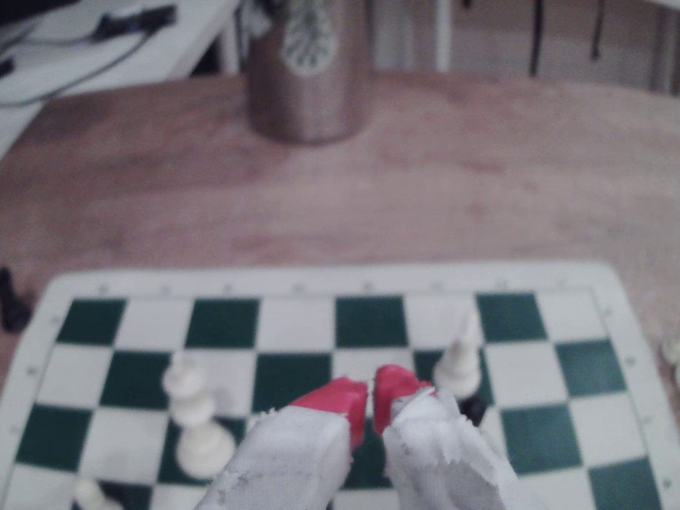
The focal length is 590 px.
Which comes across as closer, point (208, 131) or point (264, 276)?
point (264, 276)

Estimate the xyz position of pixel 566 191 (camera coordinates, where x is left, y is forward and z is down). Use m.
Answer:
(-0.169, 0.402, -0.048)

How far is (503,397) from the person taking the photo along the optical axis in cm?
25.8

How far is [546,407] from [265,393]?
0.436 feet

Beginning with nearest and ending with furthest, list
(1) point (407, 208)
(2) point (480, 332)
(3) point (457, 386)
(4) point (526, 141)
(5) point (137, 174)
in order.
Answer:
(3) point (457, 386) → (2) point (480, 332) → (1) point (407, 208) → (5) point (137, 174) → (4) point (526, 141)

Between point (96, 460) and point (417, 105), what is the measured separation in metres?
0.408

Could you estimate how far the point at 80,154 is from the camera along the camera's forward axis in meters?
0.451

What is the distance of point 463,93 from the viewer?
53.8 centimetres

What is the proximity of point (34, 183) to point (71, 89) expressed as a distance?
8.29 inches

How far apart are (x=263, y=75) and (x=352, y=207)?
0.418 ft

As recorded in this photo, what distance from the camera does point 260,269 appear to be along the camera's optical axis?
329mm

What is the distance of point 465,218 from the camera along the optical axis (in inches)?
14.55

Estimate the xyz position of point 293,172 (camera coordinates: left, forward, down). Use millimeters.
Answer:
(33, 413, -59)

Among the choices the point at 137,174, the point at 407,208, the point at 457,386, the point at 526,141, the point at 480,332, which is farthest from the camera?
the point at 526,141

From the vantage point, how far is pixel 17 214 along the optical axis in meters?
0.382

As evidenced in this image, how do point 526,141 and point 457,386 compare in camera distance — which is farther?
point 526,141

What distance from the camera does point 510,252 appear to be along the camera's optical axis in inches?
13.58

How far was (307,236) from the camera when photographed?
1.163ft

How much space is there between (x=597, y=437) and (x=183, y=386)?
18.4 centimetres

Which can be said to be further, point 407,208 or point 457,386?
point 407,208

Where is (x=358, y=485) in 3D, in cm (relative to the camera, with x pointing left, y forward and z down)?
(-0.8, 22.3, 9.4)

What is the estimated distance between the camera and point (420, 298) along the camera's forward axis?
1.024ft

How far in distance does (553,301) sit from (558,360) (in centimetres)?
4.3
